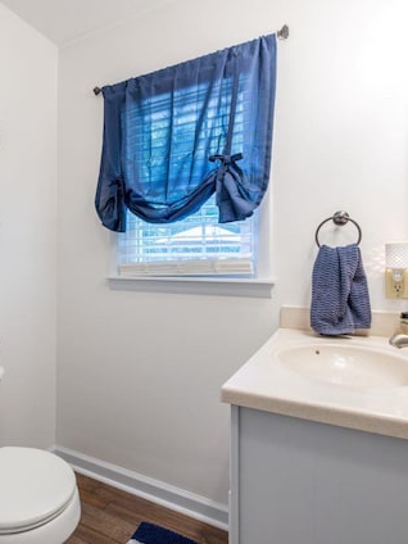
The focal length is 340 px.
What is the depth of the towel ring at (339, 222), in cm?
135.4
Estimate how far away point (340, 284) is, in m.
1.28
